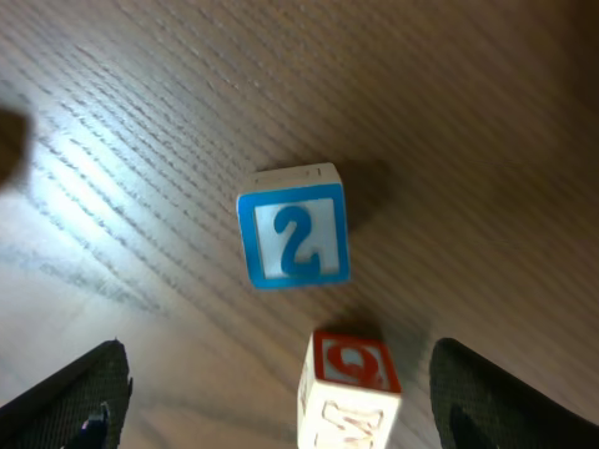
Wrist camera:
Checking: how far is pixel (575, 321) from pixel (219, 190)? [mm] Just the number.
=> 142
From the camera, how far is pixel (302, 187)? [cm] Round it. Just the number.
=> 11
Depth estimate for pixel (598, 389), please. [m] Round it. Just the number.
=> 0.17
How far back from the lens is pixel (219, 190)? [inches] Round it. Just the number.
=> 6
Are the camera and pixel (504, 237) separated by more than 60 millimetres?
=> Yep.
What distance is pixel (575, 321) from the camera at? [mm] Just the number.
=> 158
